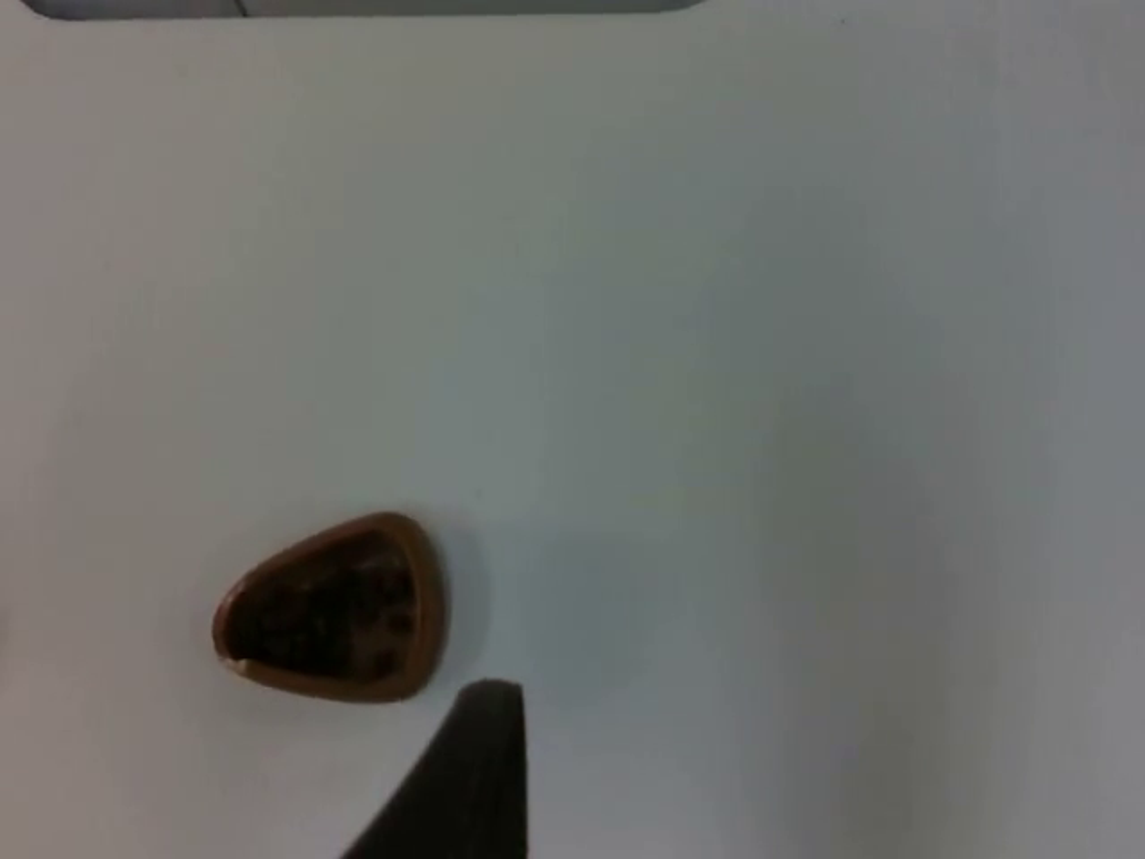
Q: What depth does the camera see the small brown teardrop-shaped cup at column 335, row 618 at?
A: Close to 44.8 centimetres.
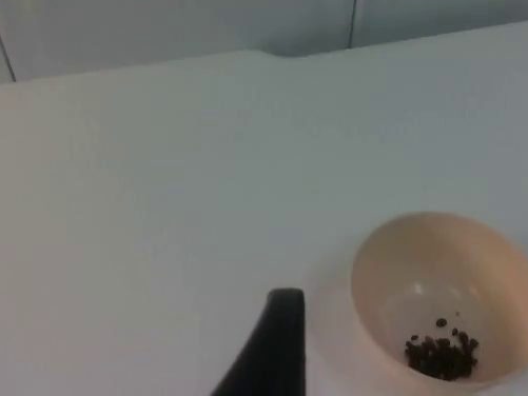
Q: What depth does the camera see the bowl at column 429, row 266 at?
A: Close to 54.3 centimetres.
